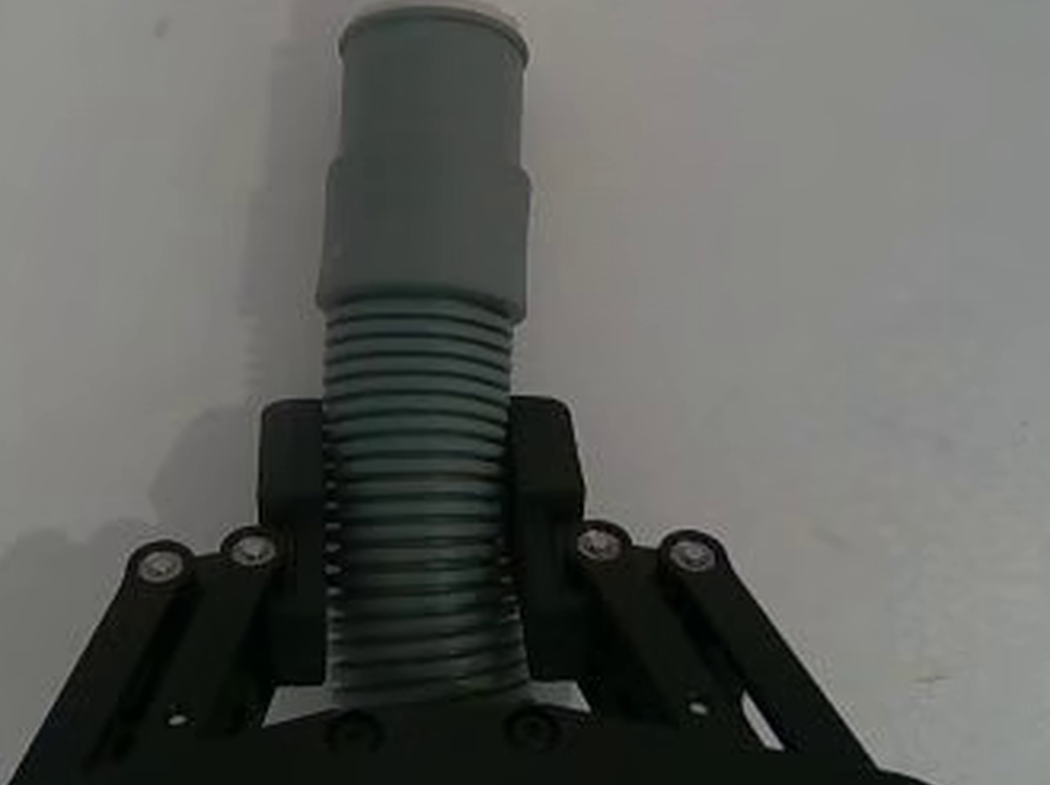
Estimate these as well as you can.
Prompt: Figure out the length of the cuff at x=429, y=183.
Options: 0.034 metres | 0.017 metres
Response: 0.034 metres

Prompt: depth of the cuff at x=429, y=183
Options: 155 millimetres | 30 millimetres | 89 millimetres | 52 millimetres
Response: 155 millimetres

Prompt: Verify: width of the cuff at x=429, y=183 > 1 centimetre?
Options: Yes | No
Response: Yes

